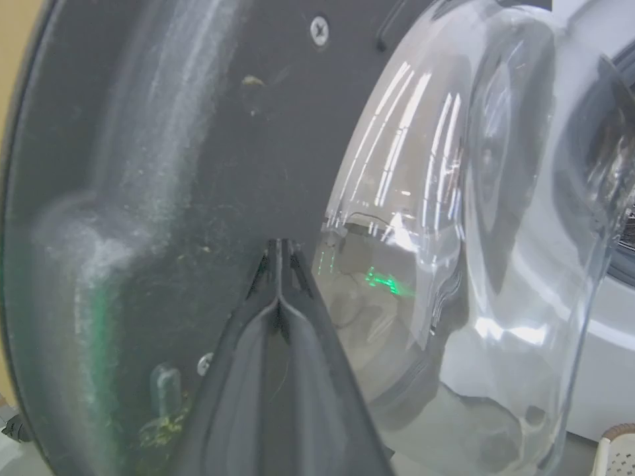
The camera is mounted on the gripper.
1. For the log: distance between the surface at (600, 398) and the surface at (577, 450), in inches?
4.1 inches
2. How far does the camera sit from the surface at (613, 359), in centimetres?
47.6 centimetres
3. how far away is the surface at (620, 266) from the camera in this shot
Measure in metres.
0.435 metres
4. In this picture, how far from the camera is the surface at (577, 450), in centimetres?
54.1 centimetres
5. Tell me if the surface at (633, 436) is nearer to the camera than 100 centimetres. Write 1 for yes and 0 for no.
1
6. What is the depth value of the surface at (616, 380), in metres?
0.487 metres
